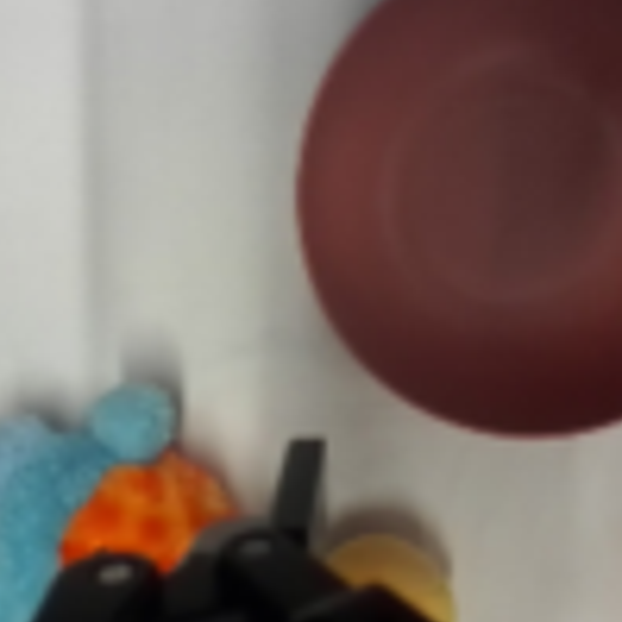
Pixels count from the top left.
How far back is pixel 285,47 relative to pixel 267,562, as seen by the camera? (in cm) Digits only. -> 22.2
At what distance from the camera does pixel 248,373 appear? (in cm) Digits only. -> 35.1
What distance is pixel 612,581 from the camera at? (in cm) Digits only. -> 34.7
